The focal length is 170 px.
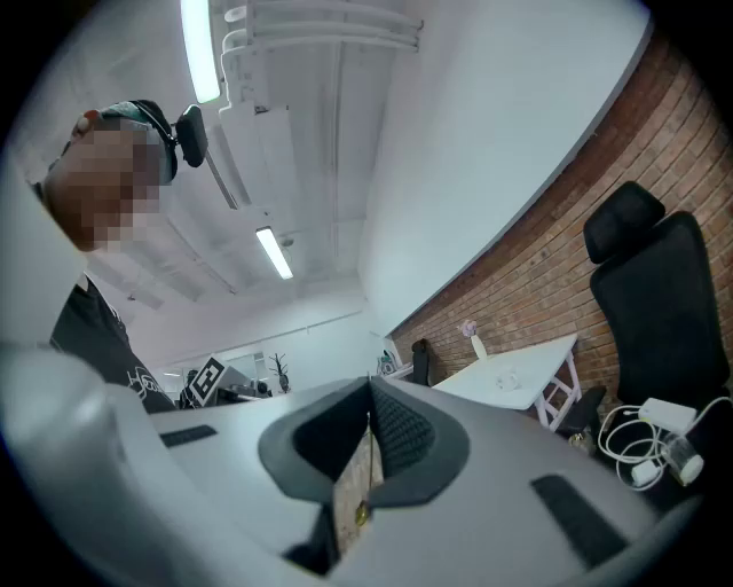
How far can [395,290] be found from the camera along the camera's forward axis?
7.809 feet

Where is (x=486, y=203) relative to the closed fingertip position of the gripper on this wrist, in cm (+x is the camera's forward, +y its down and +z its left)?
(71.9, -56.8, -69.1)

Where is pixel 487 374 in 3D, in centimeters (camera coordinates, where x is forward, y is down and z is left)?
(86.1, 49.1, -71.4)

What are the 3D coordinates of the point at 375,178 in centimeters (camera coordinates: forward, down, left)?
(202.8, -149.3, -9.2)

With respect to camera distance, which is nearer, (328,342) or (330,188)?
(330,188)

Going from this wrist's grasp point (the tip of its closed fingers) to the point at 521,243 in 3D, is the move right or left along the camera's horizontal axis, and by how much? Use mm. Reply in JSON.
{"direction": "right", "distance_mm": 909}

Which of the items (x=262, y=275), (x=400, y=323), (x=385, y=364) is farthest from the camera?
(x=262, y=275)

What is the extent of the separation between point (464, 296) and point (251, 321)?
398.0cm

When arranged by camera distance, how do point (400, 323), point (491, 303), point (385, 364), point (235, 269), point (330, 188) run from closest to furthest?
point (491, 303) < point (330, 188) < point (400, 323) < point (385, 364) < point (235, 269)

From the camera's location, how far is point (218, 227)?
2.099 m

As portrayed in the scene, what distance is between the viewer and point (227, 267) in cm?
288.1

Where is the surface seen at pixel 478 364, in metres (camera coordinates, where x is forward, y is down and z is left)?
(1.158, 0.557, -0.855)

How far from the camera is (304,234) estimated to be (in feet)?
8.786

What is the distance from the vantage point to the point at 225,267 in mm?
2855

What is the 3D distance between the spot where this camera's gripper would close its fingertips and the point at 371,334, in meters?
3.606

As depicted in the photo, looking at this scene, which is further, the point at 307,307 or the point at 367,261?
the point at 307,307

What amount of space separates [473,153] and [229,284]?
458.7 centimetres

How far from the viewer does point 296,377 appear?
3.025m

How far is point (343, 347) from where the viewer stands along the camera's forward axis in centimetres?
340.5

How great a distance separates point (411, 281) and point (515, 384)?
1465 mm

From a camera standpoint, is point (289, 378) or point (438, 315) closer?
point (438, 315)

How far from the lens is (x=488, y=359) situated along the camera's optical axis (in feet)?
3.719

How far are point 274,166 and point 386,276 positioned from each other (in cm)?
194.3

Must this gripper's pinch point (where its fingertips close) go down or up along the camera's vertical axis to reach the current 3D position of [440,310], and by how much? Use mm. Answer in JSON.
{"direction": "down", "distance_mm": 137}

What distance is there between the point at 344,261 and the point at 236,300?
271.4cm

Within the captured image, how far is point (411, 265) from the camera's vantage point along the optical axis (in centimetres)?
181.4

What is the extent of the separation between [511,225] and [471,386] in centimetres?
93.1
